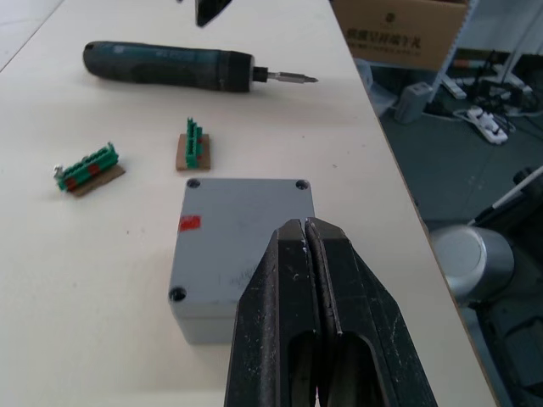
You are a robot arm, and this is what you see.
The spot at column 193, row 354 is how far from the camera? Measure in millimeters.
187 millimeters.
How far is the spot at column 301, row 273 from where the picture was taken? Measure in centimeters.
7 centimeters.
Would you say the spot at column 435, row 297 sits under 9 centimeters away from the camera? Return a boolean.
False
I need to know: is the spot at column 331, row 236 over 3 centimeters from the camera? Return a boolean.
True
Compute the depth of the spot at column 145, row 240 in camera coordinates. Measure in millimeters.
232 millimeters.
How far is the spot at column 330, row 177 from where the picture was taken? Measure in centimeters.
29 centimeters.
